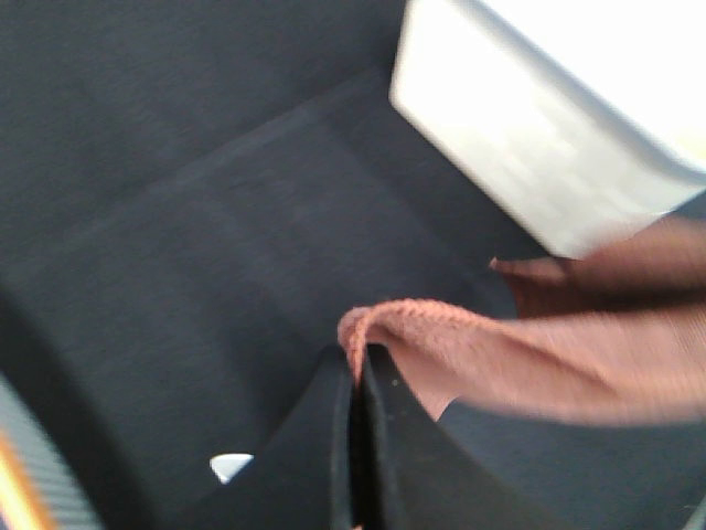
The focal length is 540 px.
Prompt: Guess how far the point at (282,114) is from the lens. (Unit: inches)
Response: Depth: 25.0 inches.

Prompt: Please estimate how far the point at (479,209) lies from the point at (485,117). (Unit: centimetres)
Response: Best guess: 10.0 centimetres.

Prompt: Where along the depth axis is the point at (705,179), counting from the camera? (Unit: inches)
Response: Its depth is about 19.0 inches.

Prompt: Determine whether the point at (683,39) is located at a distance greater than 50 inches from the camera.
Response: No

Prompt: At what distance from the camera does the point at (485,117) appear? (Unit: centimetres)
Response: I'd estimate 59.5 centimetres.

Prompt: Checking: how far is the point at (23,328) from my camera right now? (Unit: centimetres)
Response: About 48.9 centimetres from the camera.

